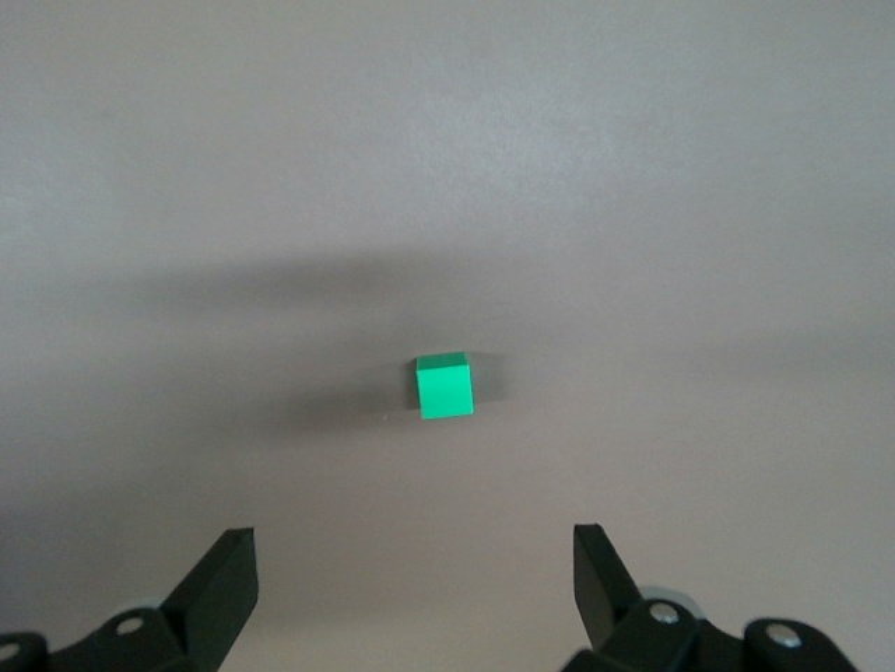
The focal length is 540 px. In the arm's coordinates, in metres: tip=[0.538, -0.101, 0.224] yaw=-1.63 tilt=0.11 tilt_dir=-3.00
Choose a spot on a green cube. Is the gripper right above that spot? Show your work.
Green cube: pixel (445, 387)
Where the gripper would land: (425, 349)
Gap right in the picture ≈ 0.014 m
Gap up in the picture ≈ -0.019 m
Picture right, in the arm's axes = (cos(yaw), sin(yaw)) = (cos(-1.63), sin(-1.63)) = (-0.059, -0.998)
Picture up, in the arm's axes = (-sin(yaw), cos(yaw)) = (0.998, -0.059)
Move = gap right × picture right + gap up × picture up = 0.014 × (-0.059, -0.998) + (-0.019) × (0.998, -0.059) = (-0.020, -0.013) m
Goal = tip + move = (0.538, -0.101) + (-0.020, -0.013) = (0.518, -0.114) m
Distance to move = √((-0.020)² + (-0.013)²) = 0.024 m
Lined up (within 0.02 m)? 0.024 ≥ 0.02, so no
